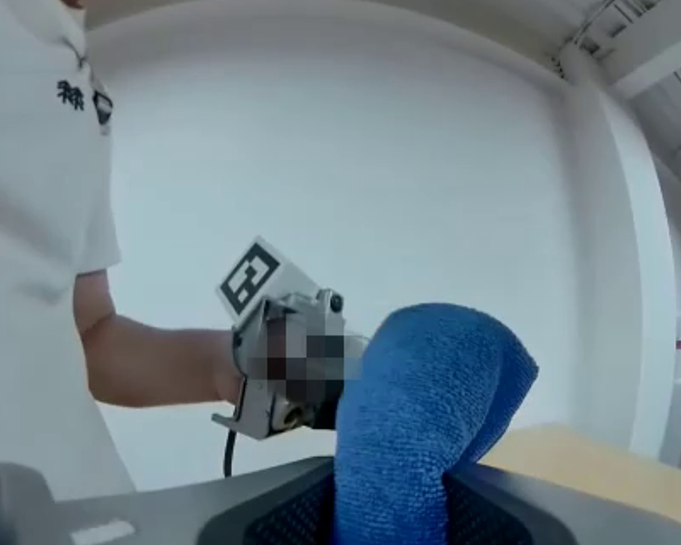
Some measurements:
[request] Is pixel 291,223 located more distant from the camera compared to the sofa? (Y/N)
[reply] not in view
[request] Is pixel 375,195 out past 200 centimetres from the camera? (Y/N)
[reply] N
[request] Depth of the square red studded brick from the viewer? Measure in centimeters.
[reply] not visible
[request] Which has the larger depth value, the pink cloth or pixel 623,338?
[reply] no pink cloth in view
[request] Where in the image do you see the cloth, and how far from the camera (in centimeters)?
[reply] 406,499, 5.7 centimetres
